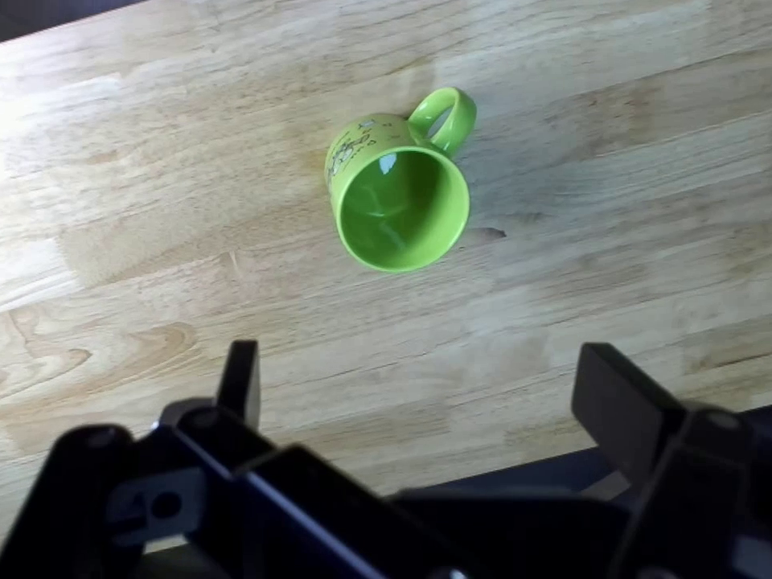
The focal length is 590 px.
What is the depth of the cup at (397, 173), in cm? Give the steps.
Actual size ≈ 11.1 cm
Opposite edges: (391, 272), (402, 116)
Size in pixels = √((402 − 391)² + (272 − 116)²) = 156 px
Distance = focal length × actual size / size in pixels = 590 × 11.1 / 156 = 42.0 cm
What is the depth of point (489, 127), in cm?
44.9
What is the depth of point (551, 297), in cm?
52.8
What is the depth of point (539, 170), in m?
0.468
